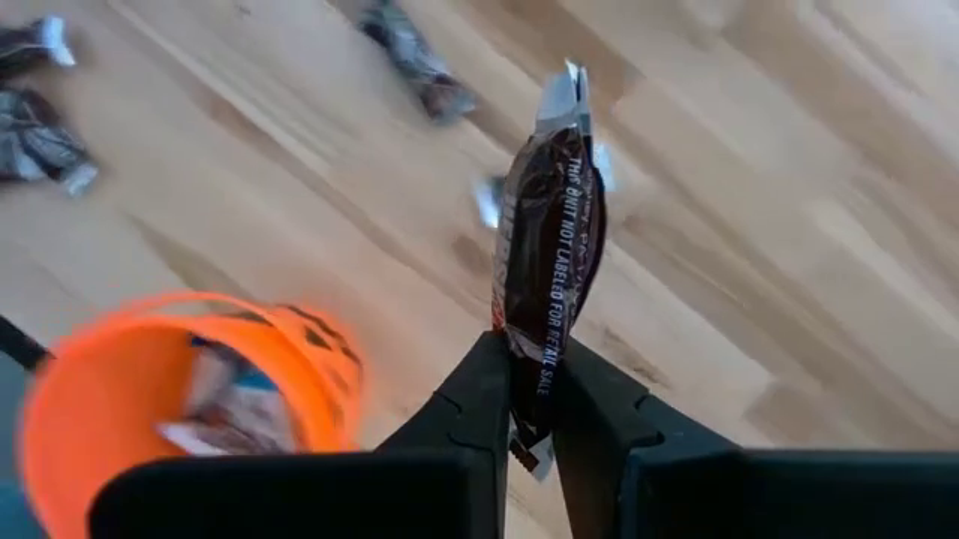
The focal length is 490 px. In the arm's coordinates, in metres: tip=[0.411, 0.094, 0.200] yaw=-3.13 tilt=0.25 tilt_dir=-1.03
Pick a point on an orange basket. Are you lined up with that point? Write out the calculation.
Orange basket: at (108, 391)
Spot straight below the gripper: (545, 254)
Error right in the image ≈ -0.222 m
Error up in the image ≈ -0.063 m
Image right, in the arm's axes = (cos(yaw), sin(yaw)) = (cos(-3.13), sin(-3.13)) = (-1.000, -0.012)
Image up, in the arm's axes = (-sin(yaw), cos(yaw)) = (0.012, -1.000)
Move = error right × image right + error up × image up = -0.222 × (-1.000, -0.012) + (-0.063) × (0.012, -1.000) = (0.221, 0.066) m
New position = tip + move = (0.411, 0.094) + (0.221, 0.066) = (0.632, 0.160) m
Length of the move = √(0.221² + 0.066²) = 0.231 m
Lined up (within 0.02 m)? 0.231 ≥ 0.02, so no
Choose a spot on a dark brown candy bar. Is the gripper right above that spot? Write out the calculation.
Dark brown candy bar: at (444, 96)
Spot straight below the gripper: (545, 254)
Error right in the image ≈ -0.062 m
Error up in the image ≈ 0.096 m
Image right, in the arm's axes = (cos(yaw), sin(yaw)) = (cos(-3.13), sin(-3.13)) = (-1.000, -0.012)
Image up, in the arm's axes = (-sin(yaw), cos(yaw)) = (0.012, -1.000)
Move = error right × image right + error up × image up = -0.062 × (-1.000, -0.012) + 0.096 × (0.012, -1.000) = (0.063, -0.095) m
New position = tip + move = (0.411, 0.094) + (0.063, -0.095) = (0.474, -0.001) m
Length of the move = √(0.063² + (-0.095)²) = 0.114 m
Lined up (within 0.02 m)? 0.114 ≥ 0.02, so no
